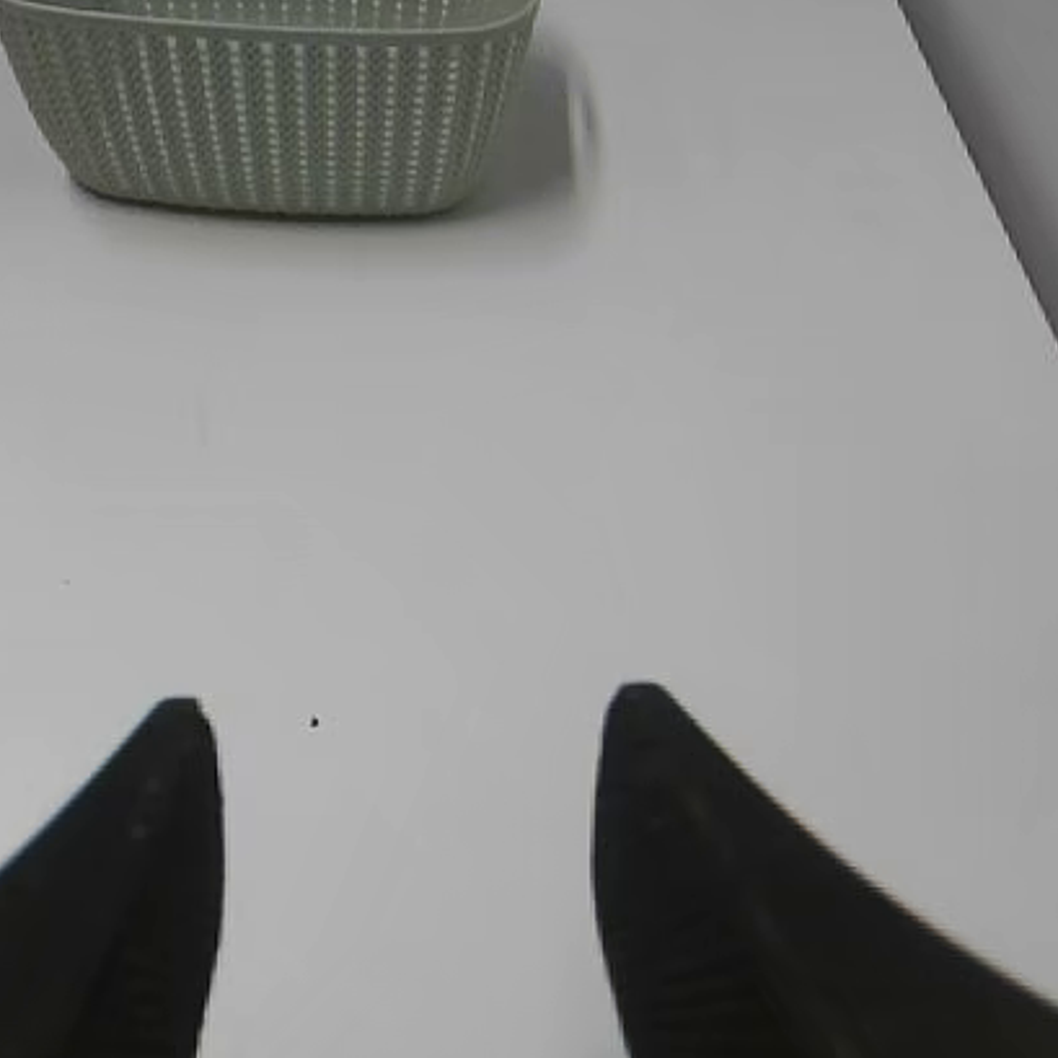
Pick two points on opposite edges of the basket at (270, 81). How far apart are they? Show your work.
Actual size ≈ 18.3 cm
Edges: (19, 84), (516, 84)
Size in the image = 516 - 19 = 497 px
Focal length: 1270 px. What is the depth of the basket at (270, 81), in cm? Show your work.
Depth = focal length * actual size / size in the image = 1270 * 18.3 / 497 = 46.8 cm
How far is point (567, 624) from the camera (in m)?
0.40
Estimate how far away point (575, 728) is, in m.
0.37
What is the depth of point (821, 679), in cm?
38.7
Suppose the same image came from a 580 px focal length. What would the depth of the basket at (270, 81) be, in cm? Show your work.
Depth = focal length * actual size / size in the image = 580 * 18.3 / 497 = 21.4 cm
